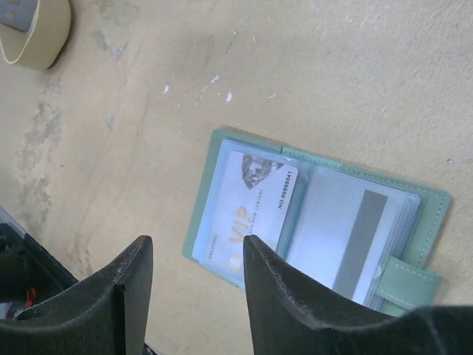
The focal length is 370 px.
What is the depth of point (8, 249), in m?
0.510
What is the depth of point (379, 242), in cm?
19.4
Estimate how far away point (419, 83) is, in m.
0.198
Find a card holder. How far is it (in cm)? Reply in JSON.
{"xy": [406, 281], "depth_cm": 18.6}
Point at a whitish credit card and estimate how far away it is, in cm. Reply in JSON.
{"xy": [258, 180], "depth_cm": 24.8}
